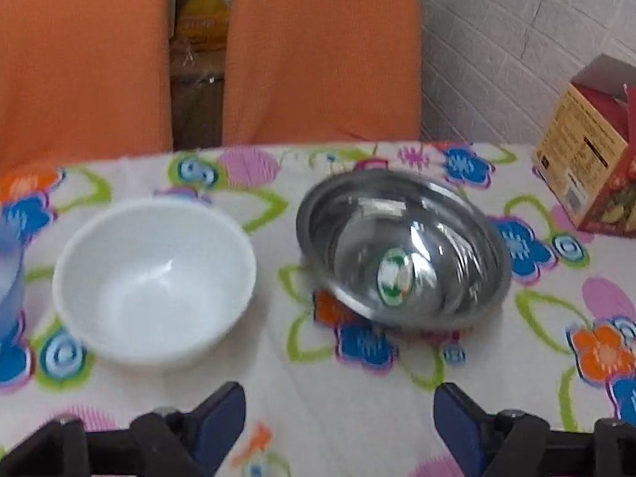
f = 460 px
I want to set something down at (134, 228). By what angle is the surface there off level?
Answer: 63 deg.
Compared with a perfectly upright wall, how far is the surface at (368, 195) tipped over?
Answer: 65 deg.
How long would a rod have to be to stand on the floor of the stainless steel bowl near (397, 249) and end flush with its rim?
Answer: 0.035 m.
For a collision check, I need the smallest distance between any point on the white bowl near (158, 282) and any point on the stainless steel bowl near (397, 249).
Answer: 0.032 m.
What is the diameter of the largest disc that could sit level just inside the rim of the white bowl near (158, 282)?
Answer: 0.105 m.
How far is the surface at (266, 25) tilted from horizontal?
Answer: 68 deg.
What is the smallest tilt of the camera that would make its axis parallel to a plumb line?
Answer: 46 deg.
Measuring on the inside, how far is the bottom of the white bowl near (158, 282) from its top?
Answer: 0.046 m.
